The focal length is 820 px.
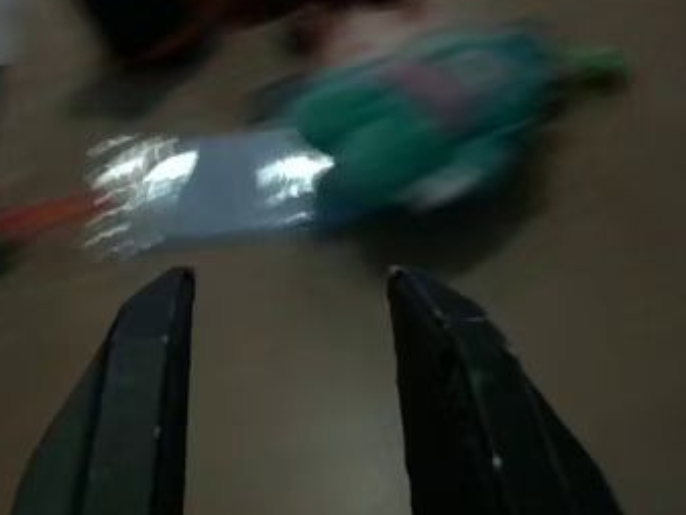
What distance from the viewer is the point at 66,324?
0.952 feet

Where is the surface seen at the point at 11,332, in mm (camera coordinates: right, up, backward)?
(-120, -28, -290)

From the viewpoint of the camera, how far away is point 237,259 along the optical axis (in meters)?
0.304

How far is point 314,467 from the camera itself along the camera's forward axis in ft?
0.771

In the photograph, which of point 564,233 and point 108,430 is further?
point 564,233

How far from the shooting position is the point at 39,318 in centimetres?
29.4

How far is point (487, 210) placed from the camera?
0.306 metres

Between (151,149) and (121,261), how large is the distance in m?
0.075

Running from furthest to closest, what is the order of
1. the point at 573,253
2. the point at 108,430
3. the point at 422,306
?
the point at 573,253, the point at 422,306, the point at 108,430

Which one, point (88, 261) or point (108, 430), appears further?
point (88, 261)

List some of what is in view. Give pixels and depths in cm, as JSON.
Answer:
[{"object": "plush", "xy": [444, 117], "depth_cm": 28.9}]

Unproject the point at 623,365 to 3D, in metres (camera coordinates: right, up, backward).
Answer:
(0.079, -0.030, -0.248)

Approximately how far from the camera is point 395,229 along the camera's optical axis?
1.001 ft

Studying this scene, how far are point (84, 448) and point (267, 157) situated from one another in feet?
0.916

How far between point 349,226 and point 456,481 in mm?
226

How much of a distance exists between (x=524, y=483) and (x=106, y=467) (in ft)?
0.122

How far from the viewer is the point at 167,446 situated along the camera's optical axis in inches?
3.05

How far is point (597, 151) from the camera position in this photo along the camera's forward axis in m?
0.323
